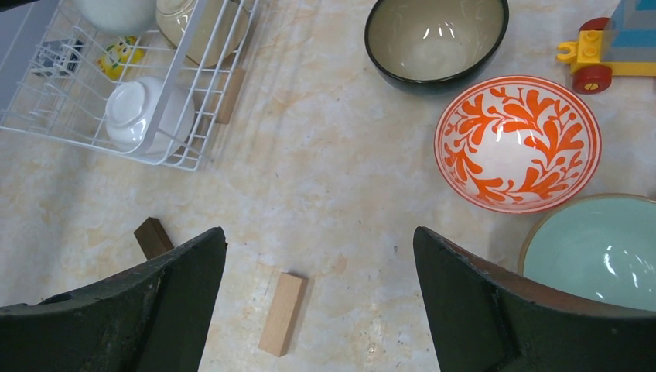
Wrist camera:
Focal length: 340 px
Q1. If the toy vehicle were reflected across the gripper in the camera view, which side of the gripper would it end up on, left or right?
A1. Left.

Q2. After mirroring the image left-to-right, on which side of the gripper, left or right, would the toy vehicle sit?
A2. Left.

